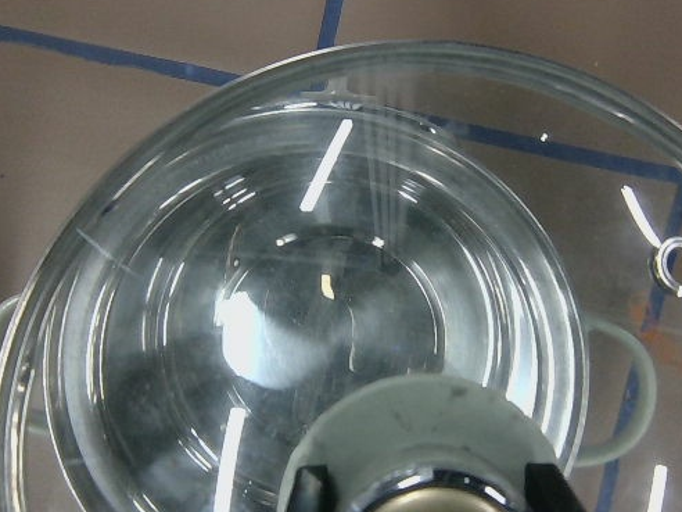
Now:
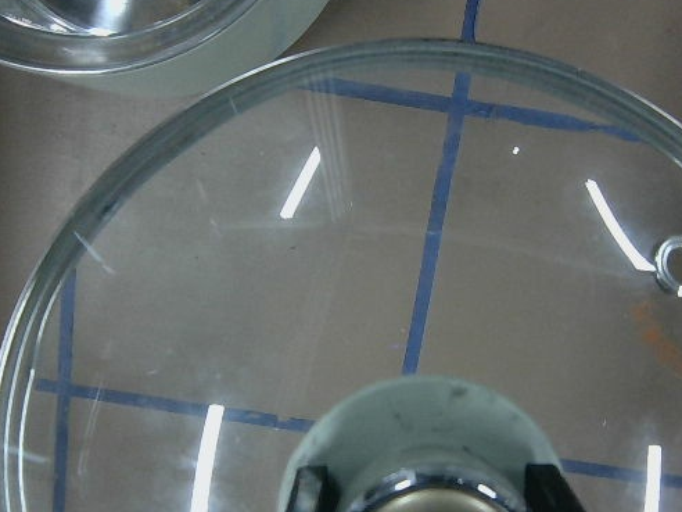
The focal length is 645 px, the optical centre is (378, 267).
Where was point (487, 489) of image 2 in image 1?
moved
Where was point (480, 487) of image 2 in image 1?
moved
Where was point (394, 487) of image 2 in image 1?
moved
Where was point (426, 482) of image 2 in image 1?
moved
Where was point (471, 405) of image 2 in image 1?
moved
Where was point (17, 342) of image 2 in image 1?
moved
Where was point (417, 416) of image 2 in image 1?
moved
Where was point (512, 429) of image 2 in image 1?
moved
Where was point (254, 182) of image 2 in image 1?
out of view
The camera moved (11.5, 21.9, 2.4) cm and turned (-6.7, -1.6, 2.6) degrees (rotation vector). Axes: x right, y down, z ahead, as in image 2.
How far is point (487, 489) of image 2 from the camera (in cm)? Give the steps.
Match in image 1: it moved, so can't triangulate
Estimated depth ≈ 12.8 cm
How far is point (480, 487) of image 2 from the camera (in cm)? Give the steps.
Match in image 1: it moved, so can't triangulate
Estimated depth ≈ 12.8 cm
